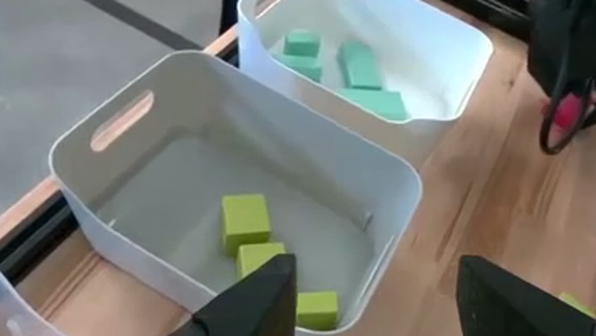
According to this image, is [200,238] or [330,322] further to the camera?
[200,238]

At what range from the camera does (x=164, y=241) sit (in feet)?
1.18

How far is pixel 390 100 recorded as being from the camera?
470mm

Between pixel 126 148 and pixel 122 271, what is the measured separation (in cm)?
8.5

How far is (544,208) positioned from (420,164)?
12.2 centimetres

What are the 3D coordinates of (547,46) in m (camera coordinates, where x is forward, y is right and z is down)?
(0.386, 0.193, -0.094)

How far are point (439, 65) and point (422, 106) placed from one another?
42 mm

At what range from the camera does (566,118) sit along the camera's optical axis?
442 millimetres

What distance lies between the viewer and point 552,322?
72mm

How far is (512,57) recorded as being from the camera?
23.16 inches

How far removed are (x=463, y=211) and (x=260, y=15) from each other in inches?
9.65

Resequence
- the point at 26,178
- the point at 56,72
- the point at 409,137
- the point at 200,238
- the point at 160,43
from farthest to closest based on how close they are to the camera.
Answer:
the point at 160,43 → the point at 56,72 → the point at 26,178 → the point at 409,137 → the point at 200,238

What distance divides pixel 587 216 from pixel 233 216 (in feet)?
1.07

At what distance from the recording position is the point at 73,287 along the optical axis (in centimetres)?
33.3

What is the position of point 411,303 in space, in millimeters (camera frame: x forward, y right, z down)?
(366, 83, 99)

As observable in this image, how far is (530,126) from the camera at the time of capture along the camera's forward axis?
1.693ft

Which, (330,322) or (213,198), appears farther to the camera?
(213,198)

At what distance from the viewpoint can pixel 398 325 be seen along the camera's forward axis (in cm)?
35.3

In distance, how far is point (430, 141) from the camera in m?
0.40

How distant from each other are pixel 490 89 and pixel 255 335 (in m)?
0.53

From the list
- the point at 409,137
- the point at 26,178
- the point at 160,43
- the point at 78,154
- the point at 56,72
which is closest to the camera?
the point at 78,154

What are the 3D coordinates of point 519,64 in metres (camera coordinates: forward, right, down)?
(0.583, 0.258, -0.121)
